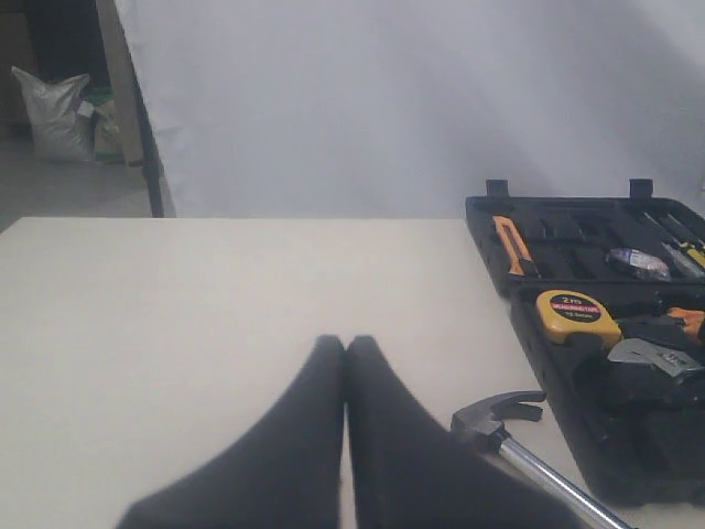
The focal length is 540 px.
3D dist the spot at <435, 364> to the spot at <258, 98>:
0.389 meters
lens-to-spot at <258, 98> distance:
0.647 meters
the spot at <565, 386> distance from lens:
0.358 meters
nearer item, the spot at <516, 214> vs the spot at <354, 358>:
The spot at <354, 358>
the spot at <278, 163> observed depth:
0.701 meters
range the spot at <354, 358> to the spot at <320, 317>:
0.373 meters
